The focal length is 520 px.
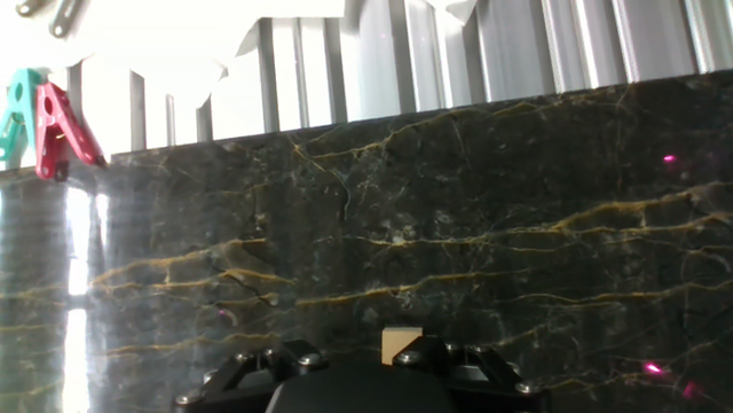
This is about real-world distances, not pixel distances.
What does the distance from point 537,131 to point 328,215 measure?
0.122 metres

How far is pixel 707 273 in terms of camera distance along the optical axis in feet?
0.855

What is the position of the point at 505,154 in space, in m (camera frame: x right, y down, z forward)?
(0.073, -0.026, 0.280)

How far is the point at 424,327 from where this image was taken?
0.884ft

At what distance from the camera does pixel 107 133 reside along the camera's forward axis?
305mm

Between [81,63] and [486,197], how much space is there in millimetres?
252

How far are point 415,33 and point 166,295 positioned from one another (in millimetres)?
202

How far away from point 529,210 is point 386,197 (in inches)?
3.00

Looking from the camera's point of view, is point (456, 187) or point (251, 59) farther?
point (251, 59)

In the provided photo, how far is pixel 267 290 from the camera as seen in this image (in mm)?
280

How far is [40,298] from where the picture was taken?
291mm

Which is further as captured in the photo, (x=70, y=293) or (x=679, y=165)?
(x=70, y=293)

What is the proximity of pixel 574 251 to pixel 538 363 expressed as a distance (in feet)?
0.195

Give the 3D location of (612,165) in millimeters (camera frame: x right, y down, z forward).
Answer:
(127, -19, 273)

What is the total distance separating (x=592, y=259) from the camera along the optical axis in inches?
10.51

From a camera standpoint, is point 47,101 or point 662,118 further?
point 47,101

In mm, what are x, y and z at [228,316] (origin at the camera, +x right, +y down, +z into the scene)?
(-77, 62, 280)

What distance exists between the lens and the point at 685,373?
0.255m

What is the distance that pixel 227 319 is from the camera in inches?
11.02

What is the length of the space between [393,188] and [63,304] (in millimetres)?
195

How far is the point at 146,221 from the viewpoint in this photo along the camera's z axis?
293mm
